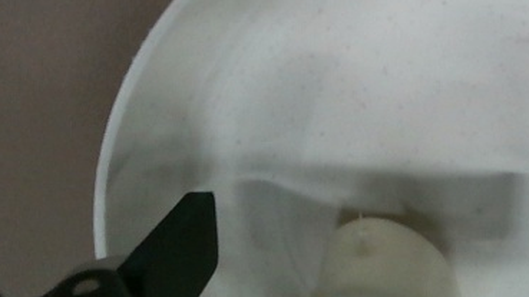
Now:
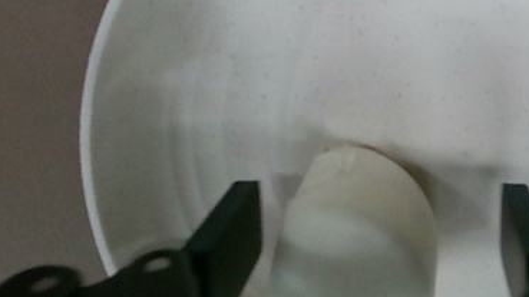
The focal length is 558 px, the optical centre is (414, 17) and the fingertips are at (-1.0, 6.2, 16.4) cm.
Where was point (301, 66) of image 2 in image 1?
[308, 144]
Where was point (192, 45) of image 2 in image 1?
[197, 136]
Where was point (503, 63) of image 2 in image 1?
[509, 121]
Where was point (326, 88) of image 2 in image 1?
[335, 163]
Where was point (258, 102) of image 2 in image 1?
[269, 182]
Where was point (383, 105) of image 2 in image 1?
[393, 172]
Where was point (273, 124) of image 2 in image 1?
[285, 201]
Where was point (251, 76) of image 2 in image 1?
[259, 158]
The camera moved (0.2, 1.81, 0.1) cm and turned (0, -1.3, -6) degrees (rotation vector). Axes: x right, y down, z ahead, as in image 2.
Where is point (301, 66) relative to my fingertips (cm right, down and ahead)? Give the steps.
Same point in image 1: (308, 144)
Lens distortion: small
Without the rotation = (308, 144) rotated by (0, 1.3, 6) degrees = (308, 132)
Disparity in y = 132 - 66 = 66 px
Pixels from centre = 132 - 17 = 115 px
Depth = (focal length * move down - pixels from centre * move ahead) / disparity = (558 * 1.81 - 115 * 0.1) / 66 = (1009.98 - 11.5) / 66 = 998.48 / 66 = 15.1 cm
Right of the camera = (x - centre x) * depth / focal length = (301 - 414) * 15.1 / 558 = -3.1 cm
Down from the camera = (y - centre y) * depth / focal length = (66 - 17) * 15.1 / 558 = 1.3 cm
Offset = (right, down, depth) - fingertips = (-3.1, 1.3, 15.1) - (-1.0, 6.2, 16.4) = (-2.1, -4.9, -1.3) cm
Would the fingertips close on that exact spot? no
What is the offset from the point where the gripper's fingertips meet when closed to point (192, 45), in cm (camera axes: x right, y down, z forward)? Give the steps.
Same point in image 1: (197, 136)
Lens distortion: small
Without the rotation = (197, 136) rotated by (0, 1.3, 6) degrees = (200, 112)
Disparity in y = 112 - 45 = 67 px
Pixels from centre = 112 - 17 = 95 px
Depth = (focal length * move down - pixels from centre * move ahead) / disparity = (558 * 1.81 - 95 * 0.1) / 67 = (1009.98 - 9.5) / 67 = 1000.48 / 67 = 14.9 cm
Right of the camera = (x - centre x) * depth / focal length = (192 - 414) * 14.9 / 558 = -5.9 cm
Down from the camera = (y - centre y) * depth / focal length = (45 - 17) * 14.9 / 558 = 0.7 cm
Offset = (right, down, depth) - fingertips = (-5.9, 0.7, 14.9) - (-1.0, 6.2, 16.4) = (-4.9, -5.5, -1.5) cm
Would the fingertips close on that exact spot? no
